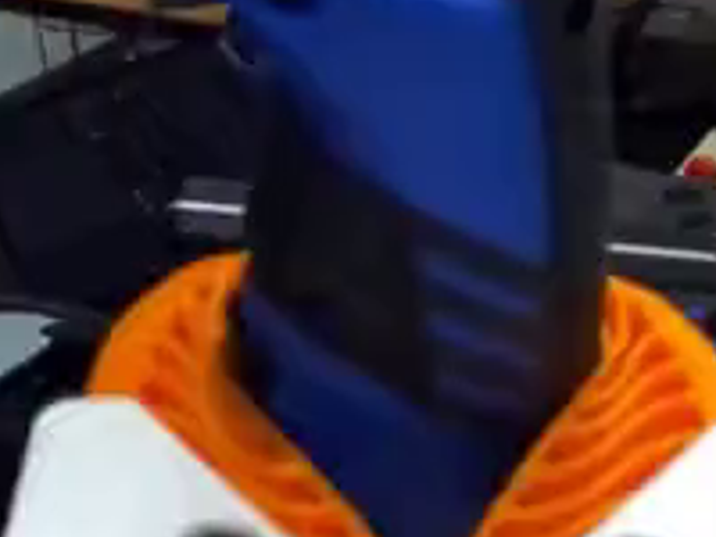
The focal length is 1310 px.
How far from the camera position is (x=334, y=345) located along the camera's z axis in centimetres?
16.8

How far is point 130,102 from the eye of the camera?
1.091m

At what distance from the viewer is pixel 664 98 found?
8.977 feet

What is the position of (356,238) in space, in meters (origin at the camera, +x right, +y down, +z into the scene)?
(0.000, -0.004, 0.163)

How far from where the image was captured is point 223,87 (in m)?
1.122

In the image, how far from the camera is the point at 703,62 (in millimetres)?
2666

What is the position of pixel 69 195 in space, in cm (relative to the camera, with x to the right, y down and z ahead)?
(-21.5, -5.6, 98.4)

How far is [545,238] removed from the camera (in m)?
0.159

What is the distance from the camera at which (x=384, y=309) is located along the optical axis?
165mm

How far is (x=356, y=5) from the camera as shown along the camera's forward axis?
148 millimetres

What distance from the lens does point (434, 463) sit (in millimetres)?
170
